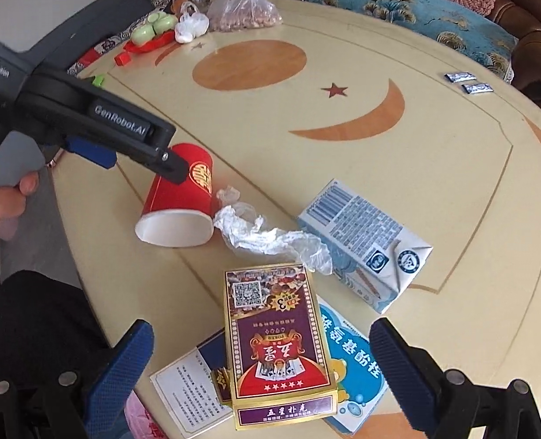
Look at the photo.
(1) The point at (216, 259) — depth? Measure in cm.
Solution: 24.3 centimetres
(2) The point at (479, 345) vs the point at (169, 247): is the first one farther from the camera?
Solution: No
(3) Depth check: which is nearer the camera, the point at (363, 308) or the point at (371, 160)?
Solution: The point at (363, 308)
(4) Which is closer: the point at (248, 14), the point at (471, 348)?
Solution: The point at (471, 348)
